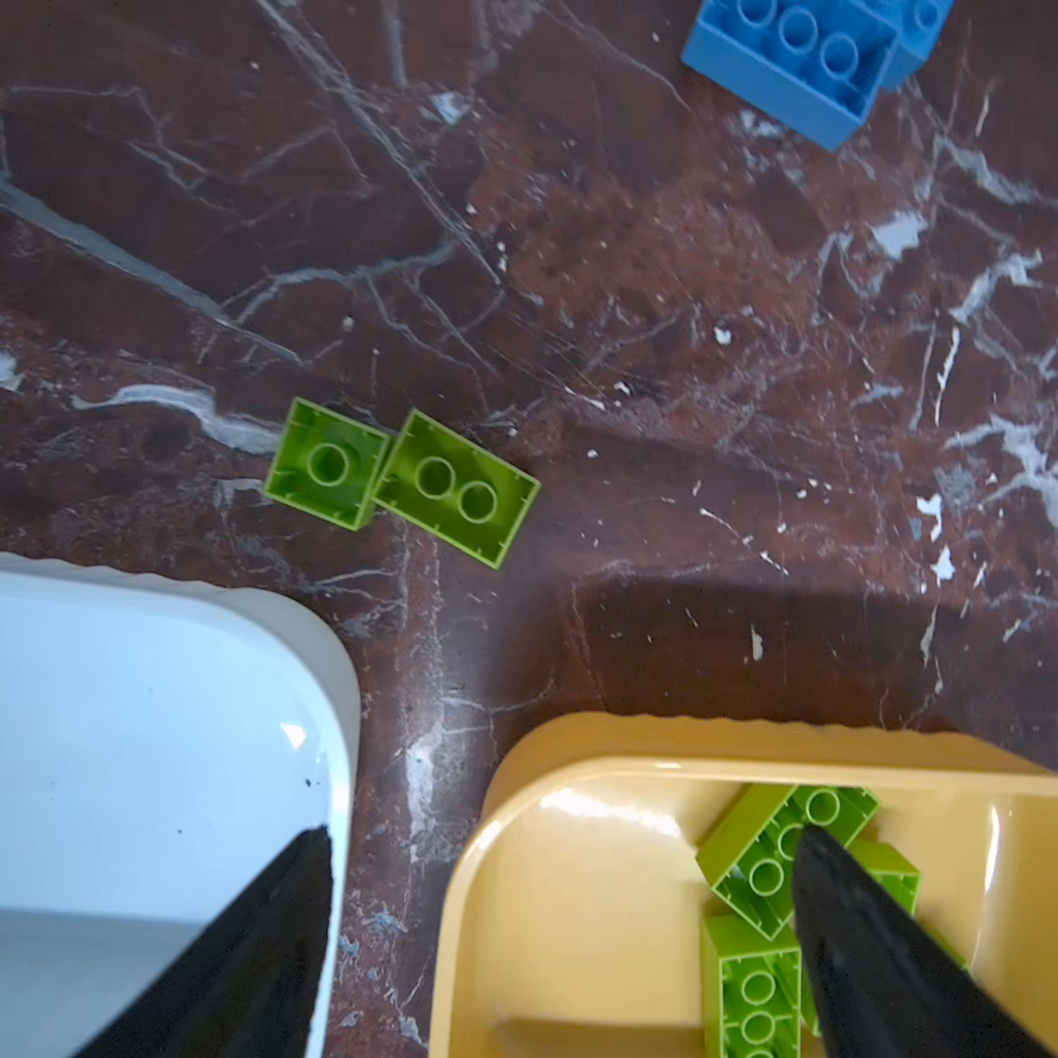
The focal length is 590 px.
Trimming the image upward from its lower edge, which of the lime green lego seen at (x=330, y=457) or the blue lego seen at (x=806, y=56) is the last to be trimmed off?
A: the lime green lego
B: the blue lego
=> B: the blue lego
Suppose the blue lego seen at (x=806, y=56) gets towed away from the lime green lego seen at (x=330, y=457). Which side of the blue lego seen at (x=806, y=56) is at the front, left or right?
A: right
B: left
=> A: right
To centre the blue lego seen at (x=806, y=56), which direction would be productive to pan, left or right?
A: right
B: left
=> A: right
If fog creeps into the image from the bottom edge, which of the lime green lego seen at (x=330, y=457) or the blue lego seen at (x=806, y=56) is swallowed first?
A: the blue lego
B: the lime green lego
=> B: the lime green lego
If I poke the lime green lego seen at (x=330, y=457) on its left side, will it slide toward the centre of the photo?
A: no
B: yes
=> B: yes
